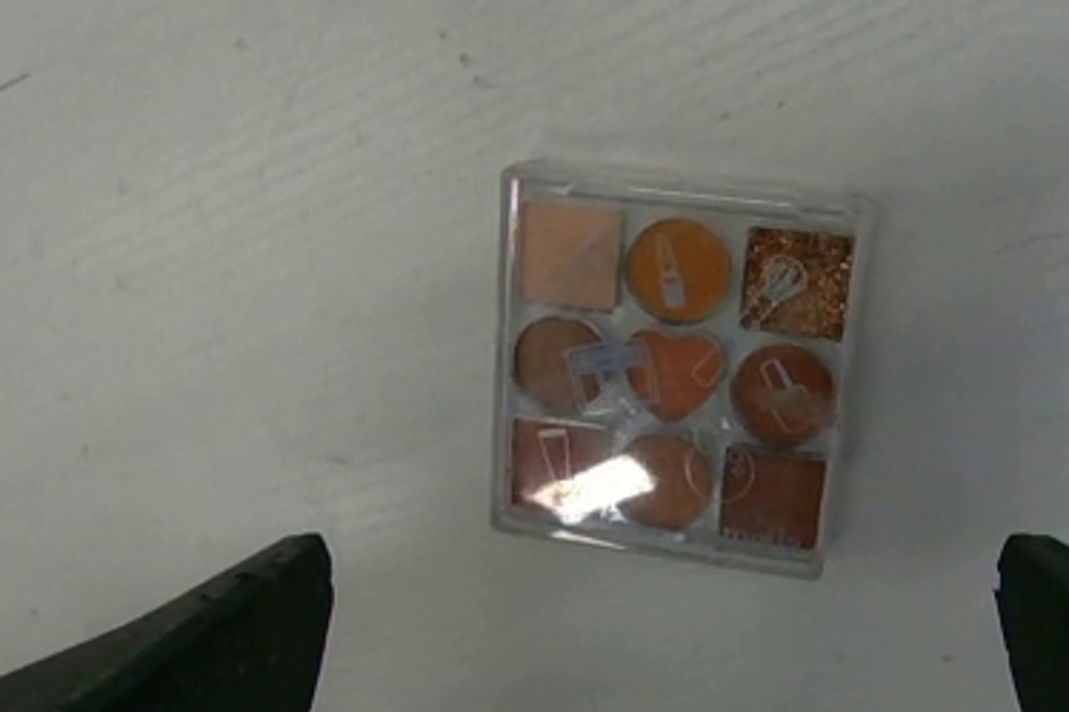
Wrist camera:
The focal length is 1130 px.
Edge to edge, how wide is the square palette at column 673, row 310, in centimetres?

6.5 cm

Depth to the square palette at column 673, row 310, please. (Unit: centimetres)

20.2 cm

